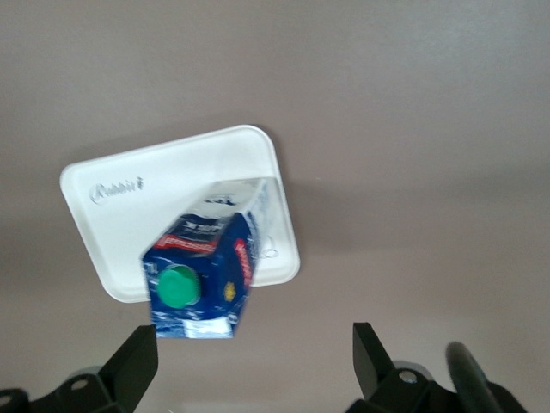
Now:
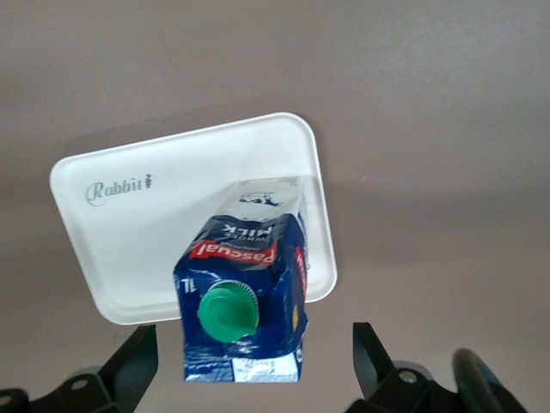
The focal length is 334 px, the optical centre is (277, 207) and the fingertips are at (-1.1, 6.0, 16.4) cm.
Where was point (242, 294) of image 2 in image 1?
[187, 274]
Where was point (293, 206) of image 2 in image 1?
[245, 205]
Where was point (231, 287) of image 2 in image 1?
[179, 270]
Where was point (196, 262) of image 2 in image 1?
[157, 252]
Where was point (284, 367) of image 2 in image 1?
[220, 327]
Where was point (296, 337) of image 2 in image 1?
[229, 306]
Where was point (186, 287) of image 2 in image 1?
[149, 270]
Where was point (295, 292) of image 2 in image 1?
[229, 273]
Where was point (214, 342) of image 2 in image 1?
[169, 308]
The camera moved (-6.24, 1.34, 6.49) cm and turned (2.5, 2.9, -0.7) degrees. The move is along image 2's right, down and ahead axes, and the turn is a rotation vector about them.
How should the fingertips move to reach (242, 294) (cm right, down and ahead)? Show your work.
Same point in image 1: (187, 274)
Lens distortion: small
With the camera's turn undone = (187, 274) rotated by (-2.5, -2.9, 0.7) degrees = (167, 289)
Parallax in x = 167 - 242 = -75 px
Pixels from centre = 167 - 277 = -110 px
Depth = (focal length * move right - pixels from centre * move ahead) / parallax = (334 * (-6.24) - (-110) * 6.49) / (-75) = (-2084.16 - (-713.9)) / (-75) = -1370.26 / (-75) = 18.3 cm
Right of the camera = (x - centre x) * depth / focal length = (242 - 277) * 18.3 / 334 = -1.9 cm
Down from the camera = (y - centre y) * depth / focal length = (294 - 207) * 18.3 / 334 = 4.8 cm
From the fingertips = (right, down, depth) - fingertips = (-1.9, 4.8, 18.3) - (-1.1, 6.0, 16.4) = (-0.8, -1.2, 1.9) cm
Between the fingers? no
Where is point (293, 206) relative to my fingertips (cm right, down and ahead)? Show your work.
Same point in image 1: (245, 205)
Lens distortion: small
With the camera's turn undone = (245, 205) rotated by (-2.5, -2.9, 0.7) degrees = (228, 219)
Parallax in x = 228 - 293 = -65 px
Pixels from centre = 228 - 277 = -49 px
Depth = (focal length * move right - pixels from centre * move ahead) / parallax = (334 * (-6.24) - (-49) * 6.49) / (-65) = (-2084.16 - (-318.01)) / (-65) = -1766.15 / (-65) = 27.2 cm
Right of the camera = (x - centre x) * depth / focal length = (293 - 277) * 27.2 / 334 = 1.3 cm
Down from the camera = (y - centre y) * depth / focal length = (206 - 207) * 27.2 / 334 = -0.1 cm
From the fingertips = (right, down, depth) - fingertips = (1.3, -0.1, 27.2) - (-1.1, 6.0, 16.4) = (2.4, -6.1, 10.8) cm
Between the fingers? no
